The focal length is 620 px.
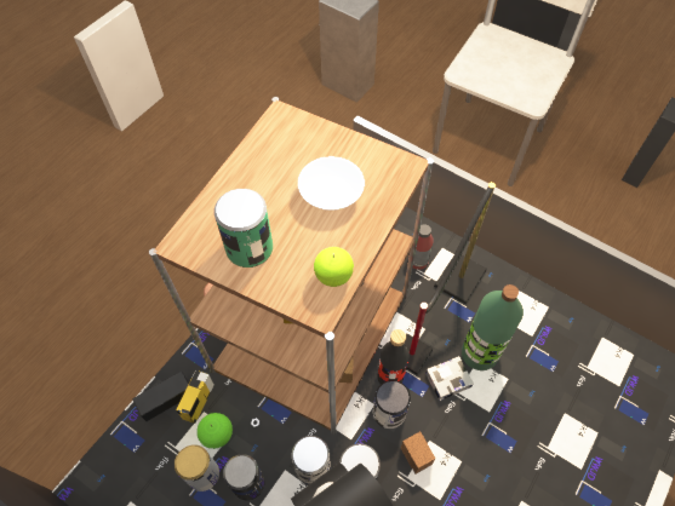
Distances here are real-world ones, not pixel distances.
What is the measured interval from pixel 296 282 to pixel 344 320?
0.267 metres

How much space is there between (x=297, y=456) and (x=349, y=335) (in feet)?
0.868

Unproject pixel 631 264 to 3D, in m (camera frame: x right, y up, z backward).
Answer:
(0.698, -0.028, -1.425)

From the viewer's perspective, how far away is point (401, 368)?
1.288m

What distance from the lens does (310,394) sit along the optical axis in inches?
53.89

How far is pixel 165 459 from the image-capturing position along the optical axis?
131.8cm

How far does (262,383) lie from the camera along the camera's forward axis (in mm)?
1383

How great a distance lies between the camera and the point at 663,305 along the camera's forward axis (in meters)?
1.460

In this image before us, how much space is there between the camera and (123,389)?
229.6 cm

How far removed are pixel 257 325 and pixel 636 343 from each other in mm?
910

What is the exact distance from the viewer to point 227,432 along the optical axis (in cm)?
129.3

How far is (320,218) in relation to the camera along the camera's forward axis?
1.005m

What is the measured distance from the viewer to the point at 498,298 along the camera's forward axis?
1192 millimetres

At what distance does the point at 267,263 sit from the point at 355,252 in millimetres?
139

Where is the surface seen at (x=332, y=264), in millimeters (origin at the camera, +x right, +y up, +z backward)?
(-6, -17, -898)

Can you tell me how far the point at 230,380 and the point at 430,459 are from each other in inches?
18.77

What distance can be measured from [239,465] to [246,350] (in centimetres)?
22.8

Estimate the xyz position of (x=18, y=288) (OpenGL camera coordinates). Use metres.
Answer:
(-1.259, -0.143, -2.516)
